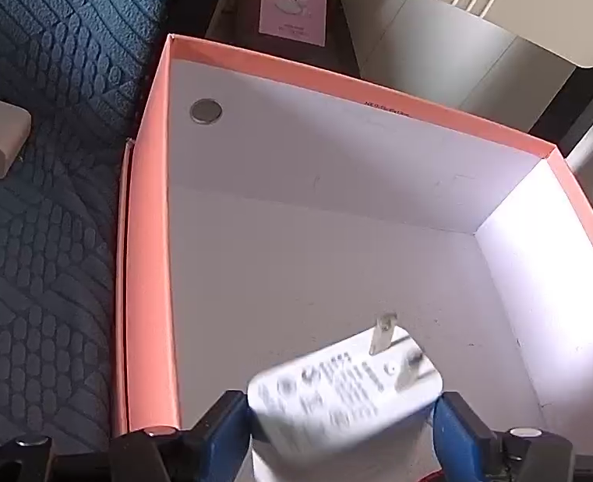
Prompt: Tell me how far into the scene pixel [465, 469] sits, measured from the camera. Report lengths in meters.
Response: About 0.114 m.

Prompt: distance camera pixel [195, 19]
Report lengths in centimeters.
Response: Approximately 32.4 cm.

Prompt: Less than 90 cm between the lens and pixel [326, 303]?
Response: yes

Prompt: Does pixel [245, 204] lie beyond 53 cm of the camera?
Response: no

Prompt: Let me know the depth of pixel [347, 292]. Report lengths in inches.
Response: Around 15.9 in.

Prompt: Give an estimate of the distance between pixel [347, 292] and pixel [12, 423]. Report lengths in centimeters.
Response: Looks like 23.8 cm.

